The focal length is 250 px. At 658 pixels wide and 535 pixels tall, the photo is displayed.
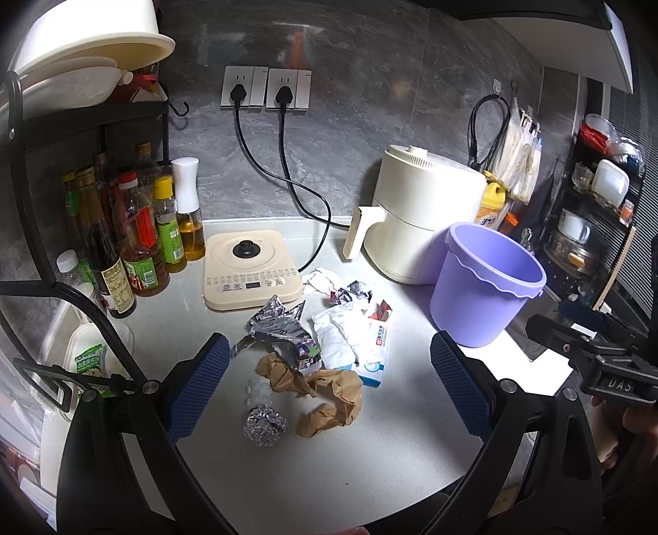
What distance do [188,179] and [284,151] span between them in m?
0.205

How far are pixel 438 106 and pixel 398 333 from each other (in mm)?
560

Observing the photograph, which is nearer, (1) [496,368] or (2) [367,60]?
(1) [496,368]

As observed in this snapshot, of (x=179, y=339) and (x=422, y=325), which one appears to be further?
(x=422, y=325)

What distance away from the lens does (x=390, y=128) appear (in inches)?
20.76

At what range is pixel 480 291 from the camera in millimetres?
318

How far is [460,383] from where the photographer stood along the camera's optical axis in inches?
3.06

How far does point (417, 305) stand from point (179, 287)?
453 mm

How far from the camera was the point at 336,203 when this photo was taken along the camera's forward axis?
1.990 ft

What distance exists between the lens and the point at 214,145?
0.438m

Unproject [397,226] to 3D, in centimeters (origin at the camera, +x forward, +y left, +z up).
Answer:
(46.2, -13.0, 7.2)

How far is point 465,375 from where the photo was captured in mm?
75

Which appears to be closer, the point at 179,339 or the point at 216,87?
the point at 179,339

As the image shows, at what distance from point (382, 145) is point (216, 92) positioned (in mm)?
392

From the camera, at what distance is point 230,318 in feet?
1.234

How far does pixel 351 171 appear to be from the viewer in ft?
1.863

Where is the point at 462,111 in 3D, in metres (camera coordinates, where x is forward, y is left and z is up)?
(0.536, -0.371, 0.424)
